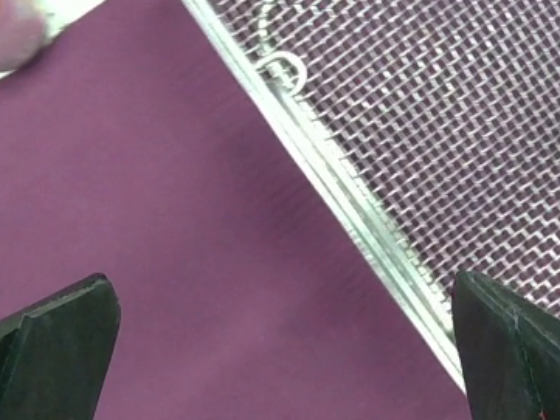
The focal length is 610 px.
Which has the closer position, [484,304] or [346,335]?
[484,304]

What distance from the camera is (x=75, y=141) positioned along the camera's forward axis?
0.27 m

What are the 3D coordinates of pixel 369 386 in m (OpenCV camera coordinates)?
(0.040, 0.079, 0.271)

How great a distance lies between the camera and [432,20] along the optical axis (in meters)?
0.26

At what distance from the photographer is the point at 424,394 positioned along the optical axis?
0.887ft

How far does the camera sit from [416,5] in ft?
0.87

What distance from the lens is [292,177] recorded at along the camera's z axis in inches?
10.57

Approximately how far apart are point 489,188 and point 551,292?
0.180 ft

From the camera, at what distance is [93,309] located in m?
0.13

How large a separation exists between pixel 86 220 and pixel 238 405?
0.10 m

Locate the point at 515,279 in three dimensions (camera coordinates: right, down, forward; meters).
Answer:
(0.106, 0.031, 0.267)

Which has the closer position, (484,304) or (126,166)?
(484,304)

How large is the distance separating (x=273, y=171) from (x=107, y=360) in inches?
5.50

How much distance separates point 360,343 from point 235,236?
73 millimetres

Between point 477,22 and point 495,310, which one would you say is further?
point 477,22

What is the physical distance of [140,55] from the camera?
267 mm

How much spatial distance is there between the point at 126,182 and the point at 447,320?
0.15 m

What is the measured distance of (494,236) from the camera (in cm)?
26.8

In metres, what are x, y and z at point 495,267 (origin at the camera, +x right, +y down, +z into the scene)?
(0.098, 0.026, 0.270)

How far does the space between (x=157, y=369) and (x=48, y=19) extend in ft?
0.53

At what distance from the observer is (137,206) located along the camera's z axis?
0.883 ft
